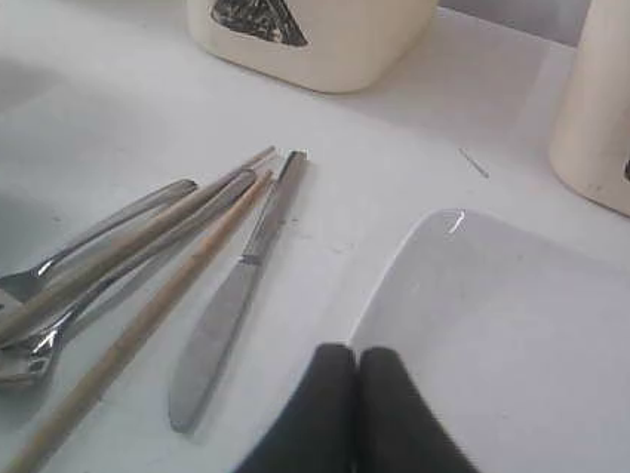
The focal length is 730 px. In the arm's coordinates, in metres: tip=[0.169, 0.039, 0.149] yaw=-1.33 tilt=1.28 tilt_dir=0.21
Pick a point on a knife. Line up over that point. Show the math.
Knife: at (231, 298)
Where the gripper would land: below the picture
Gap right in the picture ≈ -0.042 m
Gap up in the picture ≈ 0.189 m
Picture right, in the arm's axes = (cos(yaw), sin(yaw)) = (cos(-1.33), sin(-1.33)) = (0.238, -0.971)
Picture up, in the arm's axes = (-sin(yaw), cos(yaw)) = (0.971, 0.238)
Move = gap right × picture right + gap up × picture up = -0.042 × (0.238, -0.971) + 0.189 × (0.971, 0.238) = (0.174, 0.086) m
Target = tip + move = (0.169, 0.039) + (0.174, 0.086) = (0.343, 0.125) m
Distance to move = √(0.174² + 0.086²) = 0.194 m
Lined up before the move (within 0.02 m)? 0.194 ≥ 0.02, so no
